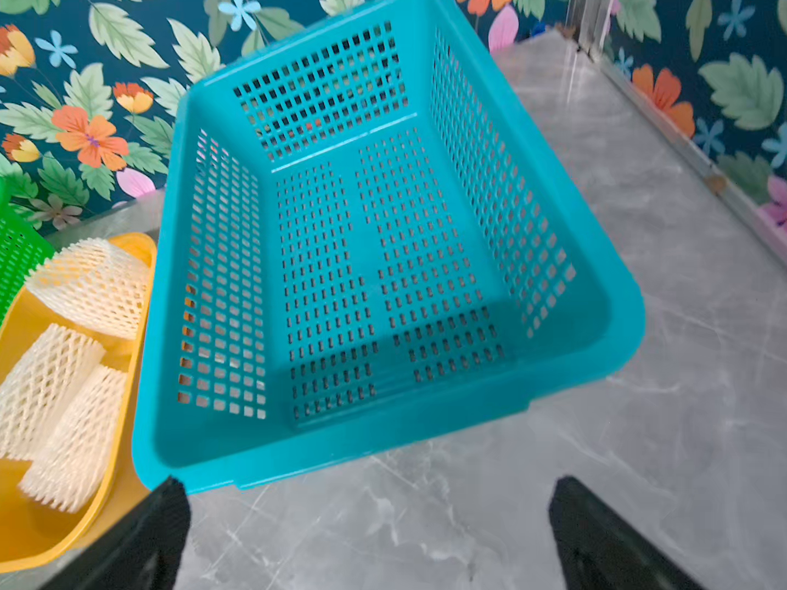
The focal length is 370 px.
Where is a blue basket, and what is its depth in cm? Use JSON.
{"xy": [395, 284], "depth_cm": 31.9}
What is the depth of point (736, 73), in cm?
29.1
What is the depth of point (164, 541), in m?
0.083
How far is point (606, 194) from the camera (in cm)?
30.7
